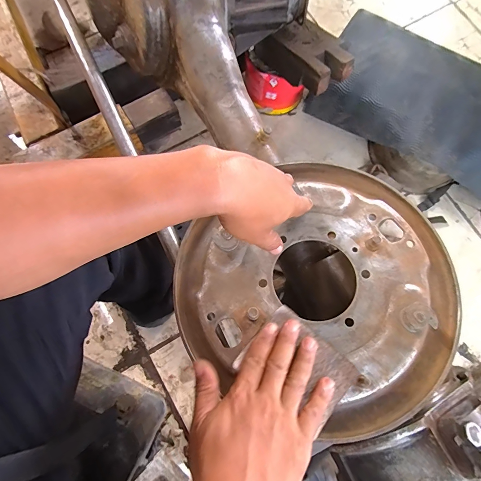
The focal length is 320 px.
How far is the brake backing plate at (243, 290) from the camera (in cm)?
35.1
